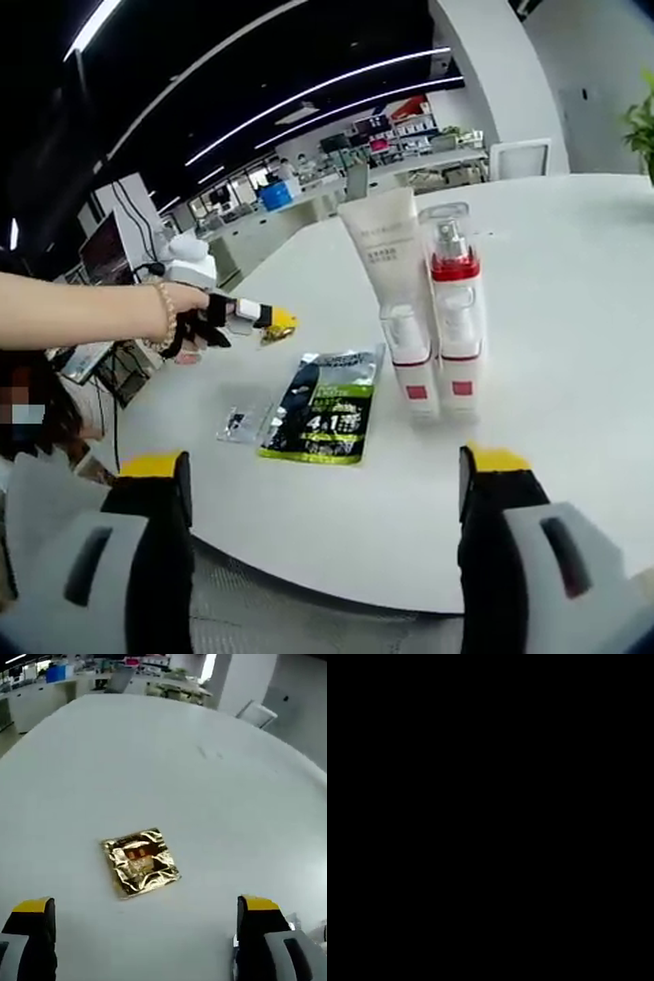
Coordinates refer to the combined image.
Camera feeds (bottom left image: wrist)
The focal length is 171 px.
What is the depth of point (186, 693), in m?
2.615
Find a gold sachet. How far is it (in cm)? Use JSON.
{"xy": [140, 862], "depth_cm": 16.3}
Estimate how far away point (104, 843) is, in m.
0.170
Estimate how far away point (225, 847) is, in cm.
18.4
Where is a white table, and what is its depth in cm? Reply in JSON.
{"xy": [67, 774], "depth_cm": 23.3}
